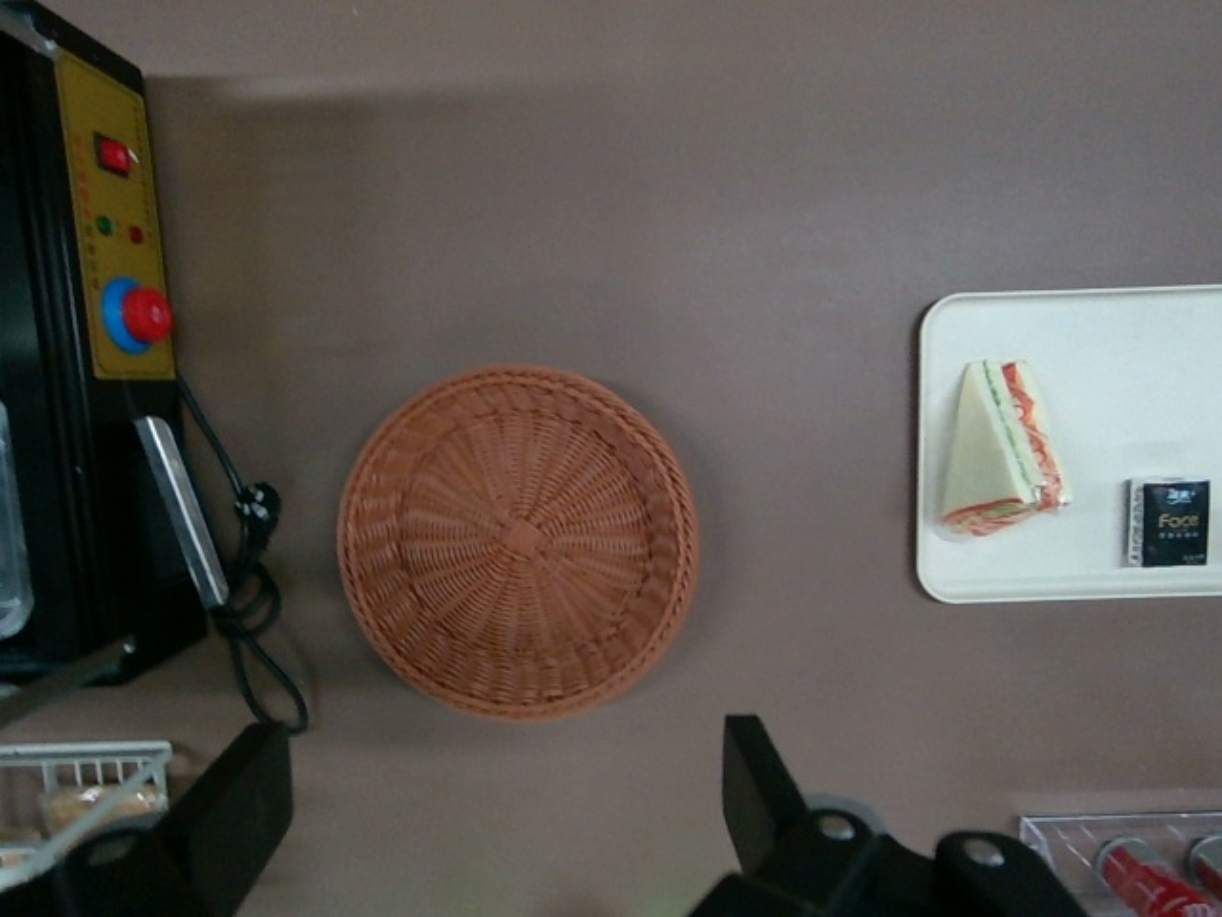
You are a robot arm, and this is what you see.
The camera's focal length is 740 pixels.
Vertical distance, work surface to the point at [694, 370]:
0.000 m
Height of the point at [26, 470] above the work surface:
0.150 m
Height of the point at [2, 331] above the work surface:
0.147 m
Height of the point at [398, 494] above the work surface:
0.019 m
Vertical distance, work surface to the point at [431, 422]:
0.029 m
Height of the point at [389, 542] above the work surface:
0.021 m
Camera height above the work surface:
0.640 m
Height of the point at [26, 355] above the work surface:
0.148 m
